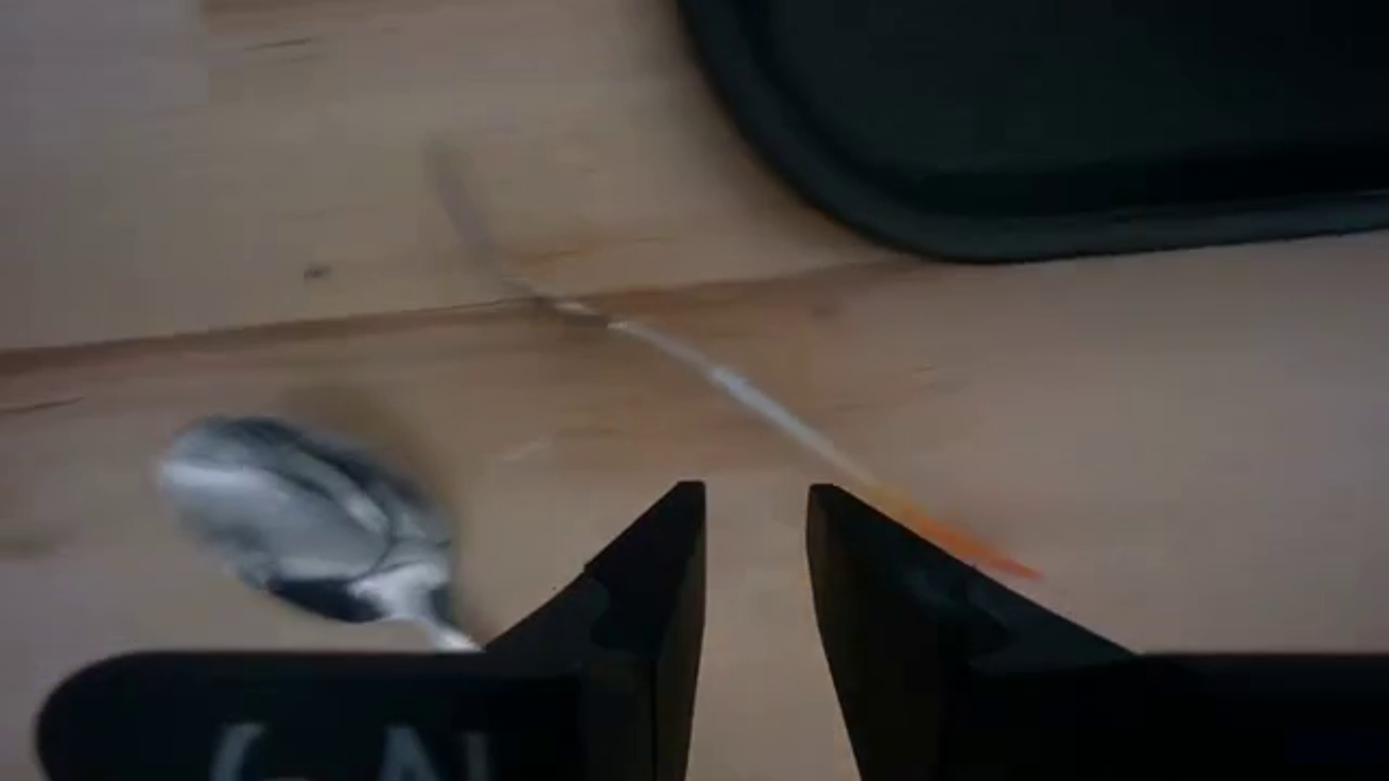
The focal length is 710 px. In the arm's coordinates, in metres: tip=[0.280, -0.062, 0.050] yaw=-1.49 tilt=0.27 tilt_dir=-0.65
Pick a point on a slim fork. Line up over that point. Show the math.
Slim fork: at (762, 406)
Going straight down, the gripper lands at: (697, 439)
Gap right in the image ~ 0.017 m
Gap up in the image ~ 0.008 m
Image right, in the arm's axes = (cos(yaw), sin(yaw)) = (cos(-1.49), sin(-1.49)) = (0.081, -0.997)
Image up, in the arm's axes = (-sin(yaw), cos(yaw)) = (0.997, 0.081)
Move = gap right * image right + gap up * image up = 0.017 * (0.081, -0.997) + 0.008 * (0.997, 0.081) = (0.009, -0.016) m
New position = tip + move = (0.280, -0.062) + (0.009, -0.016) = (0.289, -0.078) m
Length of the move = sqrt(0.009**2 + (-0.016)**2) = 0.018 m
Lined up before the move (within 0.02 m)? 0.018 < 0.02, so yes
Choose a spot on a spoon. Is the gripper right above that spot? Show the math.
Spoon: at (304, 521)
Going straight down, the gripper lands at: (697, 439)
Gap right in the image ~ -0.087 m
Gap up in the image ~ -0.013 m
Image right, in the arm's axes = (cos(yaw), sin(yaw)) = (cos(-1.49), sin(-1.49)) = (0.081, -0.997)
Image up, in the arm's axes = (-sin(yaw), cos(yaw)) = (0.997, 0.081)
Move = gap right * image right + gap up * image up = -0.087 * (0.081, -0.997) + (-0.013) * (0.997, 0.081) = (-0.020, 0.086) m
New position = tip + move = (0.280, -0.062) + (-0.020, 0.086) = (0.260, 0.024) m
Length of the move = sqrt((-0.020)**2 + 0.086**2) = 0.088 m
Lined up (within 0.02 m)? 0.088 >= 0.02, so no
